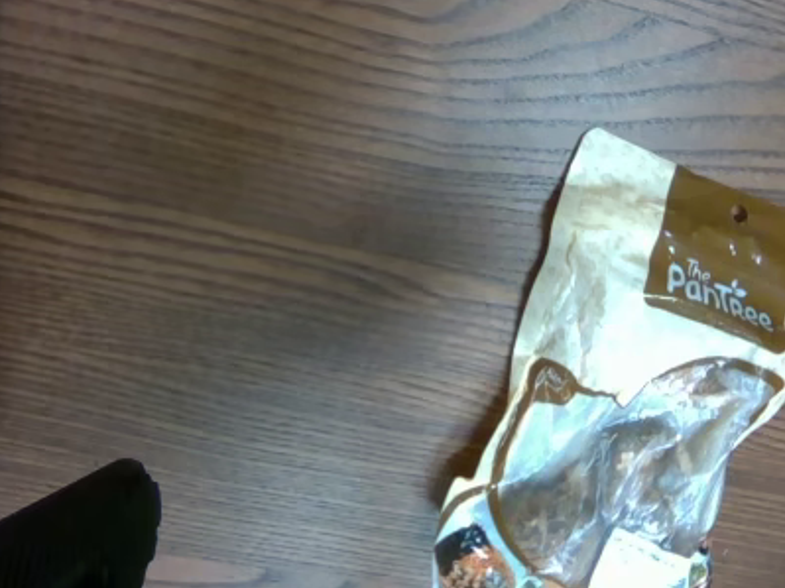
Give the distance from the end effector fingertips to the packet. Roughly 196 millimetres
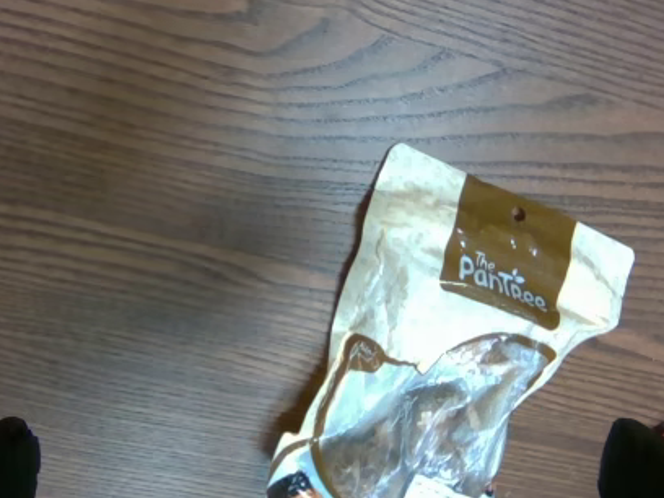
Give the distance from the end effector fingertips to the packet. Roughly 196 millimetres
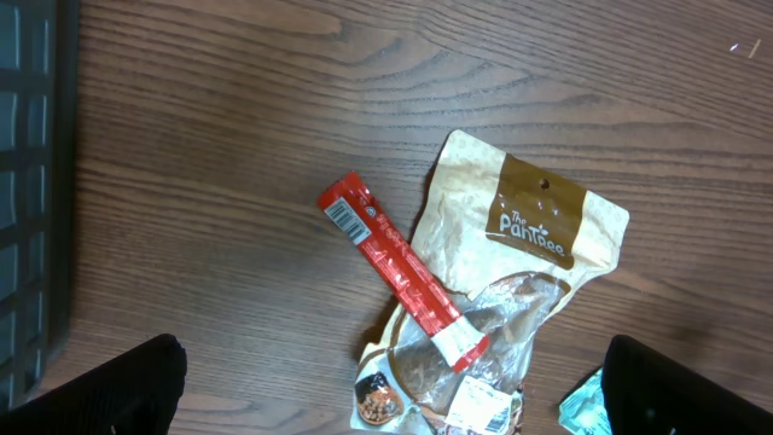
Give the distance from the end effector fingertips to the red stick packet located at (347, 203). Roughly 183 millimetres
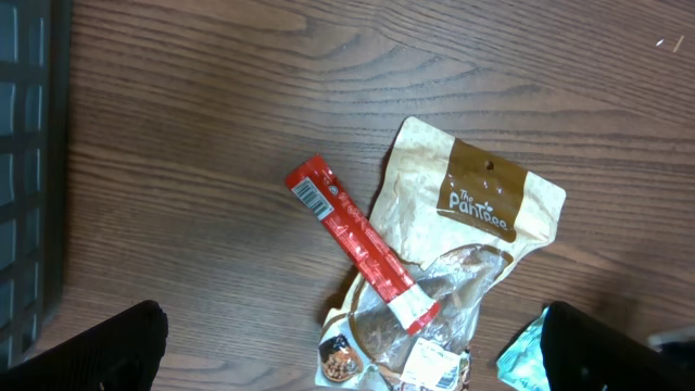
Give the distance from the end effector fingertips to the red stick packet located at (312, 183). Roughly 183 millimetres
